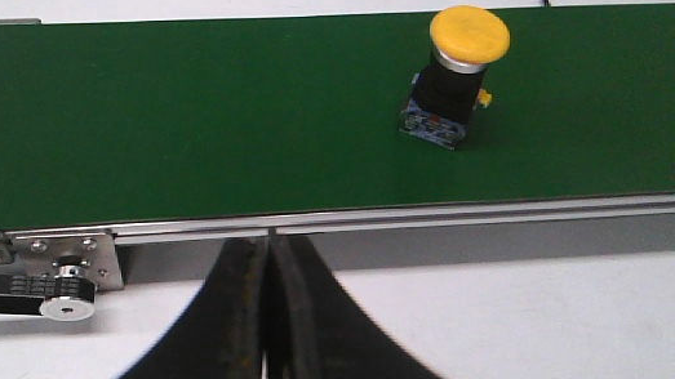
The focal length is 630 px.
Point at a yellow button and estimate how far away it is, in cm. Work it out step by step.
Pixel: (466, 32)
Opposite edges: (431, 34), (509, 34)
Size in pixels = 509 − 431 = 78 px
Actual size ≈ 3.6 cm
Distance from the camera = focal length × actual size ÷ size in pixels = 630 × 3.6 ÷ 78 = 29.1 cm
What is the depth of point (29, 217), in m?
0.323
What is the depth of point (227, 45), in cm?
40.1
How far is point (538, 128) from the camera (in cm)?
36.7
